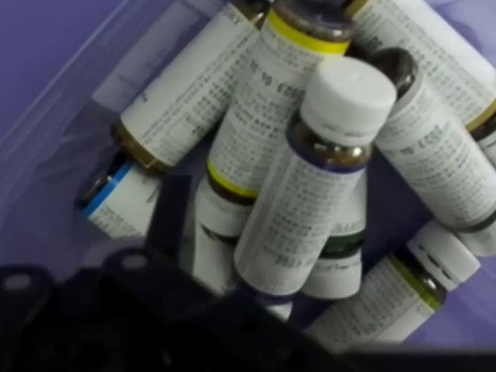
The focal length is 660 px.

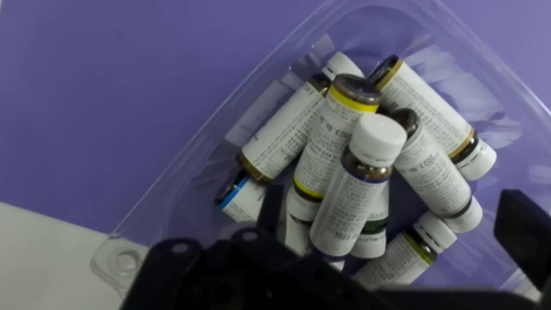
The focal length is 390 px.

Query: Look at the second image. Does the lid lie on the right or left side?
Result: right
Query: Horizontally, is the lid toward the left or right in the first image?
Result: right
